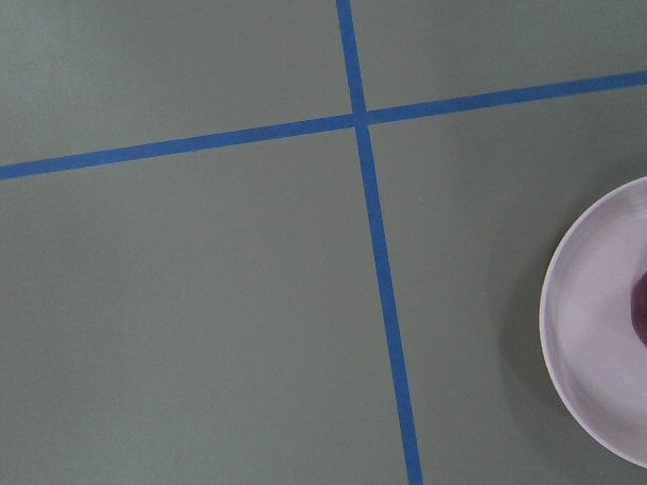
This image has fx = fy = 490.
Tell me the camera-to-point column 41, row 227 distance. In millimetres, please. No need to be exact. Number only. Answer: 355
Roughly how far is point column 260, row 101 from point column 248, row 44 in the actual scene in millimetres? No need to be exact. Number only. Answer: 43
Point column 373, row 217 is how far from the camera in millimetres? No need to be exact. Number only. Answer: 352
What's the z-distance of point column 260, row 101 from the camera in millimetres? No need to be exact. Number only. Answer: 355
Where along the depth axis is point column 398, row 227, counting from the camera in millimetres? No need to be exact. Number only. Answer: 352
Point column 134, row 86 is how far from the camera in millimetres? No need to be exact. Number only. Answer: 357
